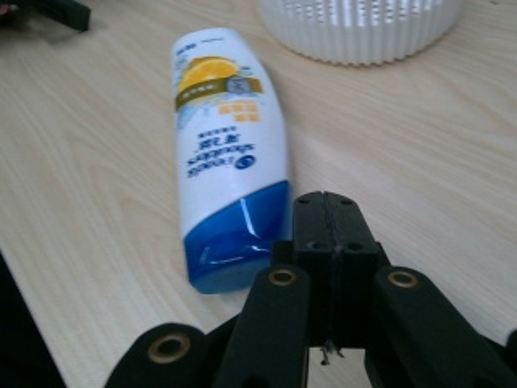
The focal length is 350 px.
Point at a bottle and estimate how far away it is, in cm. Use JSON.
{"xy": [223, 152], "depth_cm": 16.5}
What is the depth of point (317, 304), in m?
0.077
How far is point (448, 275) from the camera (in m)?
0.152
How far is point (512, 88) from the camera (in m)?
0.201
